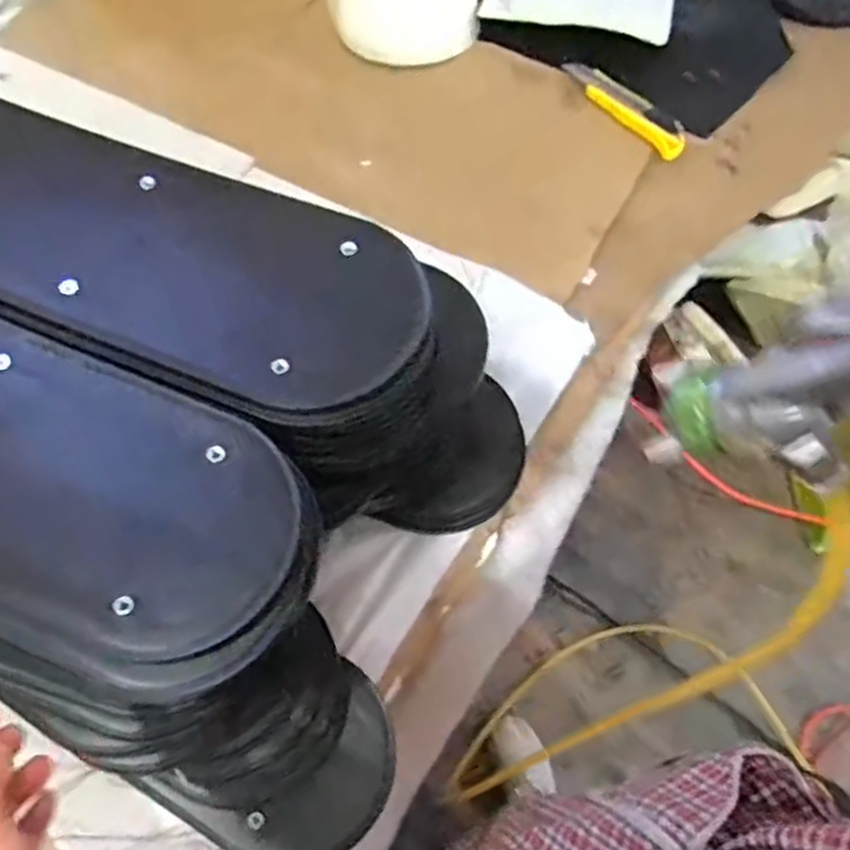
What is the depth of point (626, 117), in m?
0.803
